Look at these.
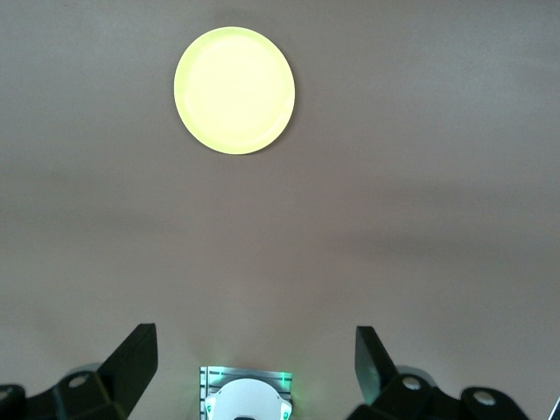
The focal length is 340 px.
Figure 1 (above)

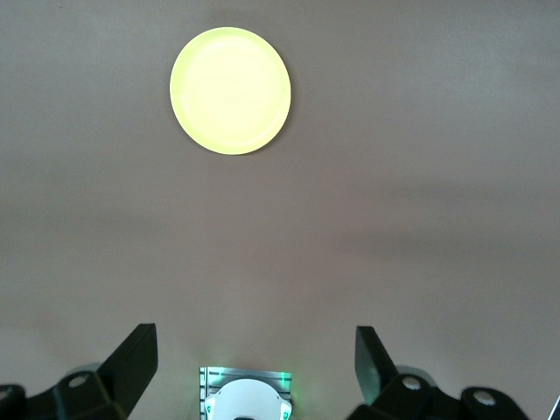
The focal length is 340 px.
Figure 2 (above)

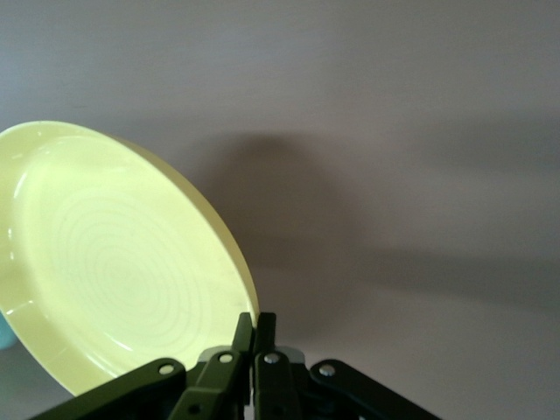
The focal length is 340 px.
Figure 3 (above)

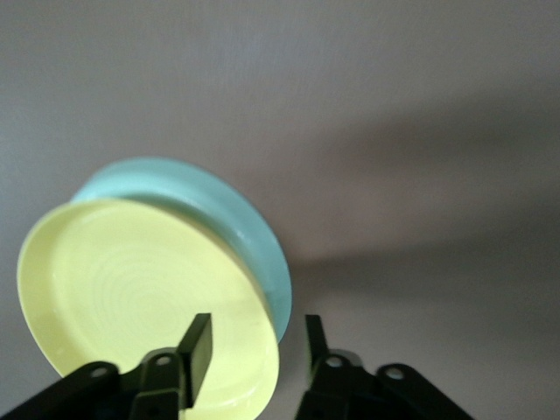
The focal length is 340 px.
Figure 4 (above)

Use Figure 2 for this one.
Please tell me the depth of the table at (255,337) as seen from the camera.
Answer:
680 mm
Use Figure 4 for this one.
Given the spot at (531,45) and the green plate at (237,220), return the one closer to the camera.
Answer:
the spot at (531,45)
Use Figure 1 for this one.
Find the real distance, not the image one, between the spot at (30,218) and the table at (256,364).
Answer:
515 mm
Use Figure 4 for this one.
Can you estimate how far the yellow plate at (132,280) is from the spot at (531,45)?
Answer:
260 mm
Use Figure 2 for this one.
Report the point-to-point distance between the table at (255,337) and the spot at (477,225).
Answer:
466 mm
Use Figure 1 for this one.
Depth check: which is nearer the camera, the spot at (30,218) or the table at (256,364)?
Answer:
the spot at (30,218)
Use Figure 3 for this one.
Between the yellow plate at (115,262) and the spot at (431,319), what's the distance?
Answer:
221 mm
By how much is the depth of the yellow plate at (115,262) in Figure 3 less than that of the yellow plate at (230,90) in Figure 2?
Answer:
328 mm
